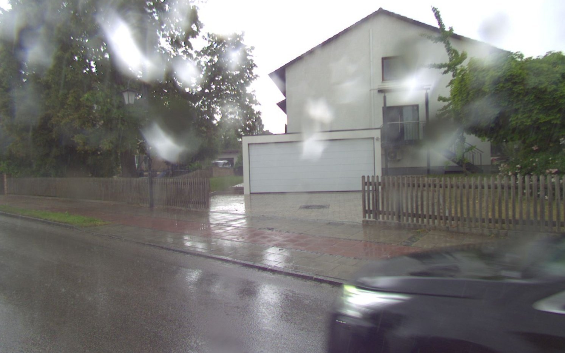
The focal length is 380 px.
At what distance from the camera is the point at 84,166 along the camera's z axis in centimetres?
2141

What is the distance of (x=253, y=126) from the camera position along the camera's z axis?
64.4 ft

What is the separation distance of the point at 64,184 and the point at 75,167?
2.58 m

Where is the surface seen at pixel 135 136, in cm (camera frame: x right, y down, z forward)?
(-689, -182, 1721)

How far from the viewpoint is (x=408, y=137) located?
71.9ft

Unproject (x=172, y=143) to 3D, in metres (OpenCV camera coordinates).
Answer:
(-5.33, -1.57, 17.86)

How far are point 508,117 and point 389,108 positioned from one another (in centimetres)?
1151

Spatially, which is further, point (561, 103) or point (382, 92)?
point (382, 92)

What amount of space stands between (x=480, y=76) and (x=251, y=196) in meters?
9.68

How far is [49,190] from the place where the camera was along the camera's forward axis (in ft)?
63.2

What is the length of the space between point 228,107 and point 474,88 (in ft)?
38.9

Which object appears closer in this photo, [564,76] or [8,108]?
[564,76]

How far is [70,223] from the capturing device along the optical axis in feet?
34.7

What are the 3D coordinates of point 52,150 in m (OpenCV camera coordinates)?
(-12.53, -1.35, 19.63)

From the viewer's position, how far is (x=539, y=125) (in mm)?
10053

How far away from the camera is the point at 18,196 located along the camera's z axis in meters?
21.9

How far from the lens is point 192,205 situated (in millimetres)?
12510

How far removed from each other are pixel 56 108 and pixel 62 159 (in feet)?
15.6

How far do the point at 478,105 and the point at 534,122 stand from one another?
1400 millimetres

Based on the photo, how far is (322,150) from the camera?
16.6 metres

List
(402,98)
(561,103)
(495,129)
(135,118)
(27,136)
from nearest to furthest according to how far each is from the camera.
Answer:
(561,103), (495,129), (135,118), (27,136), (402,98)

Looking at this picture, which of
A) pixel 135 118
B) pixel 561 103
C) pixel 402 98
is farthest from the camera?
pixel 402 98

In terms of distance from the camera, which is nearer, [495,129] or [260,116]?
[495,129]
